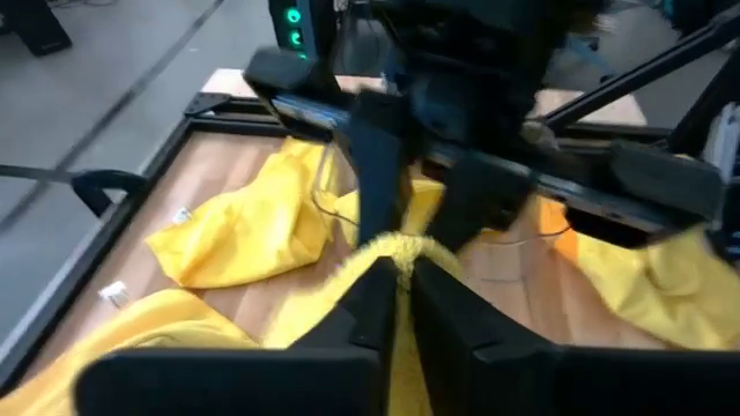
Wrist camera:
Operator: Left or right: which way must the jaws travel to line up with the yellow towel at 252,236?
Robot: left
Operator: Estimate how much forward motion is left before the fingertips draw level with the yellow towel at 252,236. Report lengths in centimetres. Round it.
Robot: 31
